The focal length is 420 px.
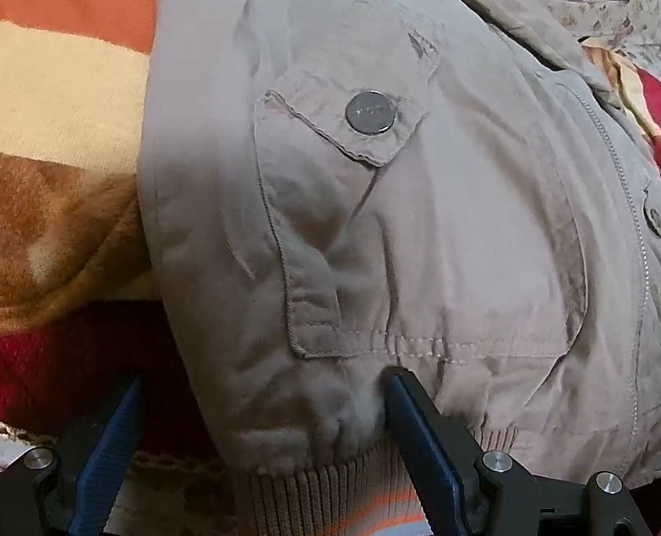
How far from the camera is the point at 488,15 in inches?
10.42

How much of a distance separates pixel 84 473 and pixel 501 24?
36.2cm

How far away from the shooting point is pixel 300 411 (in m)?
0.096

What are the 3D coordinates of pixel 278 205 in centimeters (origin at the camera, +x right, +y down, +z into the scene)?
(-1.3, -1.6, 10.4)

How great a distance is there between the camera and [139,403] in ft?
0.322

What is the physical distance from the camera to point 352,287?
0.108m

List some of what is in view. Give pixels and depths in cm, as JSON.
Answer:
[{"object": "beige zip jacket", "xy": [408, 213], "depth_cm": 12.0}]

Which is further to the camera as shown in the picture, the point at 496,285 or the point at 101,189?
the point at 496,285

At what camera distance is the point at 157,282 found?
0.096 metres

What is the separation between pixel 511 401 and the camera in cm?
12.4

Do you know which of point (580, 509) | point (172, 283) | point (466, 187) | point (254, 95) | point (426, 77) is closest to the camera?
point (580, 509)

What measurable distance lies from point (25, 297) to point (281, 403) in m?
0.072

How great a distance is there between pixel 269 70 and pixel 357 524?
0.143m

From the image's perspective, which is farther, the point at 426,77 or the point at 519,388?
the point at 426,77

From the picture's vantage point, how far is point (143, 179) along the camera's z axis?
99 millimetres

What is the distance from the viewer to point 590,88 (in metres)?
0.324

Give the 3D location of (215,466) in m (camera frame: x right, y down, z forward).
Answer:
(-0.036, 0.066, 0.123)

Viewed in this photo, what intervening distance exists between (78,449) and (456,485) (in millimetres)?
78
